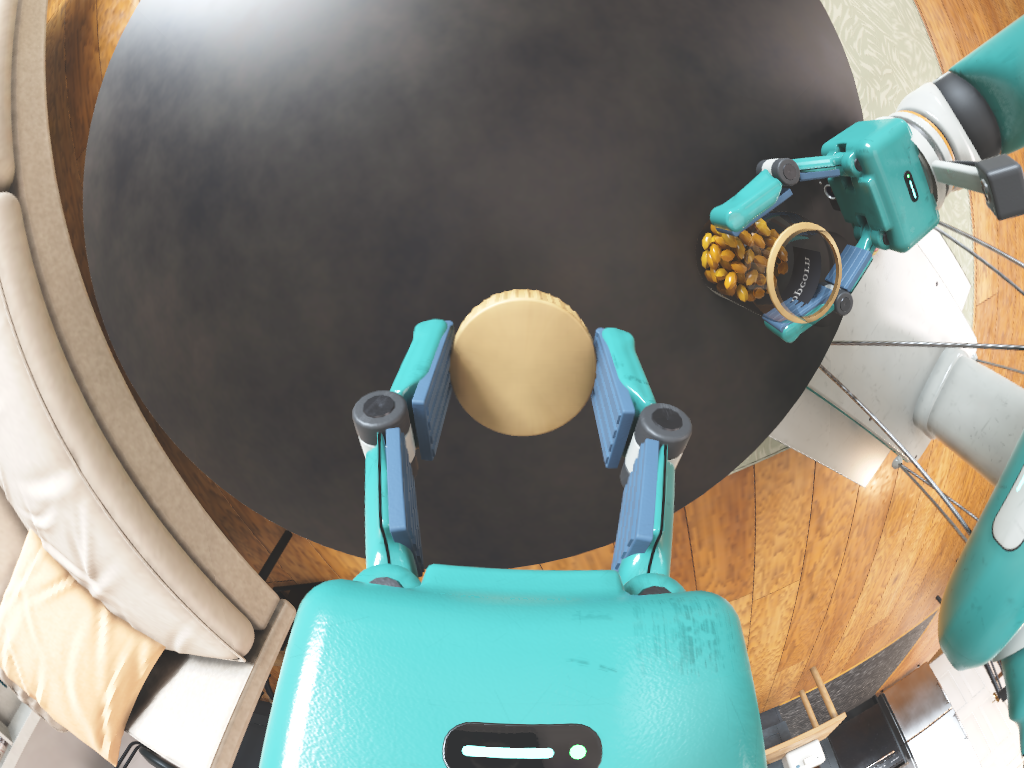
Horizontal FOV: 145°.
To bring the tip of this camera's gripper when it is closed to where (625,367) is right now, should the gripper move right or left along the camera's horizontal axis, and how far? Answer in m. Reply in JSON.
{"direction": "right", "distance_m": 0.030}

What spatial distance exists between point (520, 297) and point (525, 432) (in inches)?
1.90

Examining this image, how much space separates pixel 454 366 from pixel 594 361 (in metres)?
0.047

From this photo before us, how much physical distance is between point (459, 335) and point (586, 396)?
1.90 inches

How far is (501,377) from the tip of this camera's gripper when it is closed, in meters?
0.007

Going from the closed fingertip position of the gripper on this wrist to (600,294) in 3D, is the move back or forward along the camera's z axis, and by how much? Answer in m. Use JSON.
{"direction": "forward", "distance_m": 0.110}

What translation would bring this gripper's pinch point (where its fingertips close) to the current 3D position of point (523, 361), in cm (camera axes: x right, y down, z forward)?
(0.0, -0.4, -0.1)

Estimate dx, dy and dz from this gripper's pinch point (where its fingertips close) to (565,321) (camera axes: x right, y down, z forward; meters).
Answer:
(0.014, -0.017, -0.007)

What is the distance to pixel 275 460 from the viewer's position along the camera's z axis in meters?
0.305

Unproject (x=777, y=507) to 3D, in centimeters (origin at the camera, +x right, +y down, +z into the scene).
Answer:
(65.6, 30.5, 82.3)

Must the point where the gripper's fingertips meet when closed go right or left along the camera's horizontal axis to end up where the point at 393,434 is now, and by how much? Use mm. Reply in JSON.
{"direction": "left", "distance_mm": 32}

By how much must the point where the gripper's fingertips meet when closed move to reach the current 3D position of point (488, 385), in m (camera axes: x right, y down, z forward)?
(-0.012, 0.004, 0.002)

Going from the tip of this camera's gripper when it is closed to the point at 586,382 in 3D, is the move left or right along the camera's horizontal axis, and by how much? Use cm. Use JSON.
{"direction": "right", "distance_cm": 2.2}

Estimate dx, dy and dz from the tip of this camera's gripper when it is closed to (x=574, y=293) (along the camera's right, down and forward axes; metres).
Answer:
(0.035, -0.053, 0.110)

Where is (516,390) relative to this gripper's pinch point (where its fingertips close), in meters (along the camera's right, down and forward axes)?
(-0.002, 0.006, 0.003)

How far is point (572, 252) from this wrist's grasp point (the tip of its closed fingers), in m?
0.130

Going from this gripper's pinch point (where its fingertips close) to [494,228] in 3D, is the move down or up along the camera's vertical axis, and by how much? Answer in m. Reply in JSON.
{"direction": "up", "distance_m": 0.090}

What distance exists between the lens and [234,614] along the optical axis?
55.2 cm

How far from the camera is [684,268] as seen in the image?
0.779ft

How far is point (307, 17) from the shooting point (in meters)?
0.169
